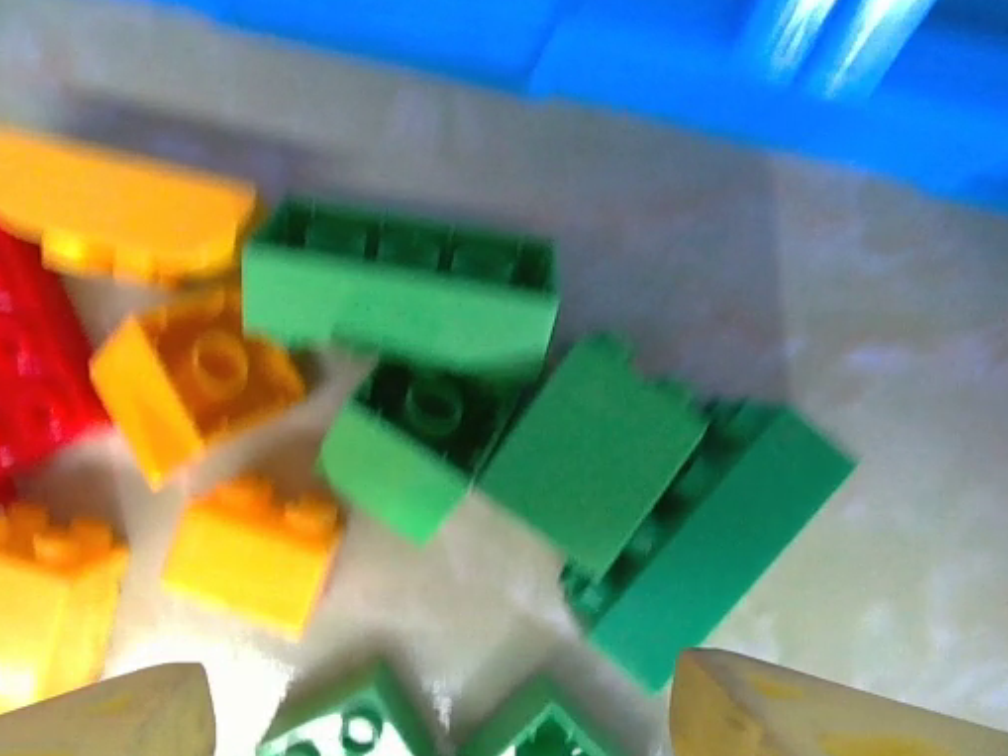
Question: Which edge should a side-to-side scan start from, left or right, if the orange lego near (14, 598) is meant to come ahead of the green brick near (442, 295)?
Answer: Left.

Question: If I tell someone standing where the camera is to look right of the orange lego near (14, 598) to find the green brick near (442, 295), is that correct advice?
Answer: Yes.

